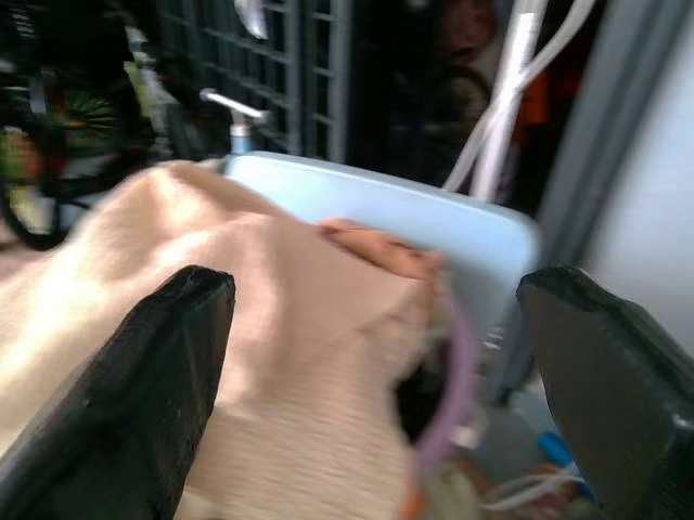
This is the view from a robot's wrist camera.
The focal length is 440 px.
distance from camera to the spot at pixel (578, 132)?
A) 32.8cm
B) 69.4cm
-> B
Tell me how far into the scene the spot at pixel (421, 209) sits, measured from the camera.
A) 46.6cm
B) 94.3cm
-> A
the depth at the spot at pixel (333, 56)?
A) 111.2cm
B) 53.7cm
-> A
